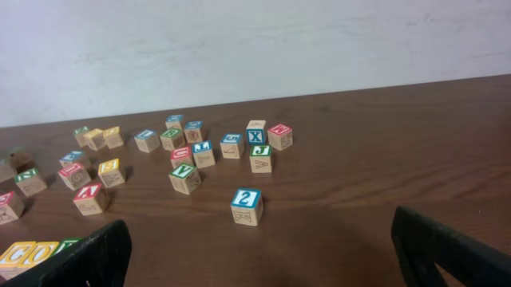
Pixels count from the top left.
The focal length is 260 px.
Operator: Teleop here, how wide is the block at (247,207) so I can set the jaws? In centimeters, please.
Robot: 4
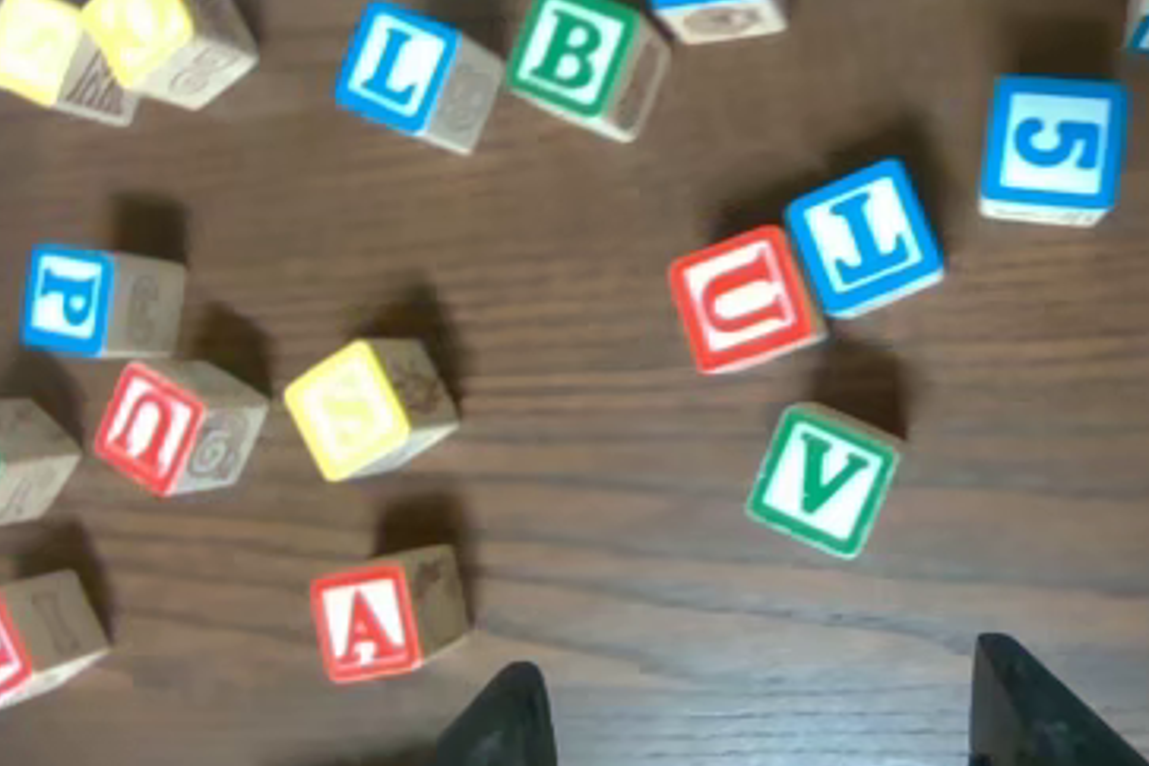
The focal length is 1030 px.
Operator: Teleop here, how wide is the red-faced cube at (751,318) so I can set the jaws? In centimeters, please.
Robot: 3
